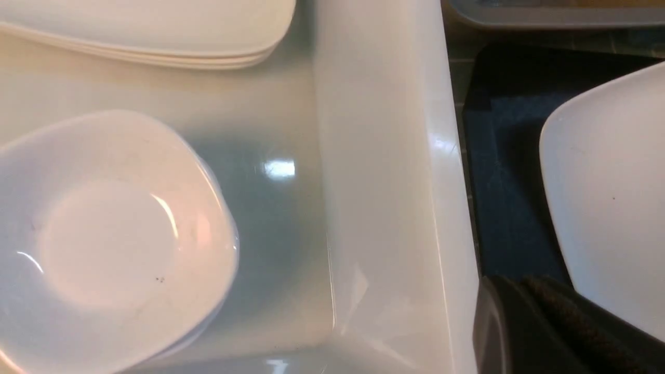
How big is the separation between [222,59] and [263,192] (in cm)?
9.5

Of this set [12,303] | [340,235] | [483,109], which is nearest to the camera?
[12,303]

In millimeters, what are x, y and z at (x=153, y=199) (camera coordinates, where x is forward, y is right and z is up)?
(267, -103, -4)

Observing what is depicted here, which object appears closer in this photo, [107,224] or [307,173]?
[107,224]

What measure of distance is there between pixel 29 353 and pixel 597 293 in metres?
0.395

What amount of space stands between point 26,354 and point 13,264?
4.8 centimetres

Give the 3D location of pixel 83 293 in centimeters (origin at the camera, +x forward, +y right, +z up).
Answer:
(25.6, -13.6, -5.5)

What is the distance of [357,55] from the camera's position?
28.2 cm

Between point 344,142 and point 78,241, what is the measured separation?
0.548 ft

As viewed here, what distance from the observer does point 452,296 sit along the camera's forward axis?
0.212m

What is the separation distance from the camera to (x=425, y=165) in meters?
0.223

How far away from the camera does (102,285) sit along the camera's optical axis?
0.260m

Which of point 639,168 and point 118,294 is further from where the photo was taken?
point 639,168

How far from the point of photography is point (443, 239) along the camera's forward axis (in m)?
0.216

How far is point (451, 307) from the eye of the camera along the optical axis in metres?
0.211

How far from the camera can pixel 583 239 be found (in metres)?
0.394

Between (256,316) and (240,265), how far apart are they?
0.036 m

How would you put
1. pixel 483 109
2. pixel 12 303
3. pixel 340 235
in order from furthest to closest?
1. pixel 483 109
2. pixel 340 235
3. pixel 12 303

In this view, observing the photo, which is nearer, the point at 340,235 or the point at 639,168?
the point at 340,235

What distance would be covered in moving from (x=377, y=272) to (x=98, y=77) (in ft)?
0.752

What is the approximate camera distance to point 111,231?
10.42 inches

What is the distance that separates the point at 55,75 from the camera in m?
0.315

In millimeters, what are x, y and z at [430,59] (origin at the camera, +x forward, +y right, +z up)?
(231, 47, 65)
